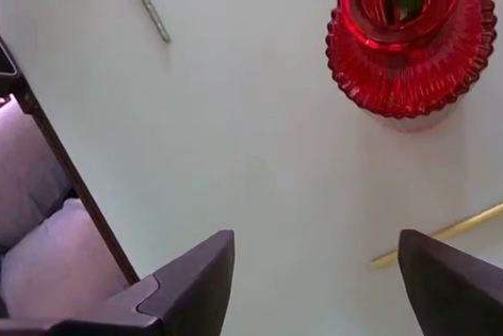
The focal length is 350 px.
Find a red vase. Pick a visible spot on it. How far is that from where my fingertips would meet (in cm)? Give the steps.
Where the fingertips would meet: pixel (325, 248), depth ≈ 10.9 cm
Red vase: pixel (411, 53), depth ≈ 9.8 cm
Forward = object depth - fingertip depth = 9.8 - 10.9 = -1.1 cm
Right of the fingertips ≈ 2.4 cm
Down from the fingertips ≈ -5.7 cm
Straight-line distance = √(forward² + right² + down²) = √((-1.1)² + 2.4² + (-5.7)²) = 6.3 cm
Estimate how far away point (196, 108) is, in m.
0.258
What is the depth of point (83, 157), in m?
0.295
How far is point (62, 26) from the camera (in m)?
0.293
